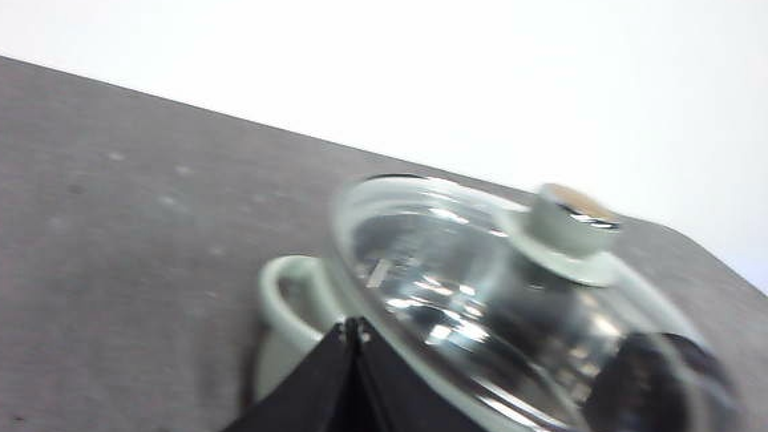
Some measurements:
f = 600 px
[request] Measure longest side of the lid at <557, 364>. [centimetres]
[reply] Around 24.1 centimetres
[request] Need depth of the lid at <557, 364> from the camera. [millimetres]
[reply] Around 424 millimetres
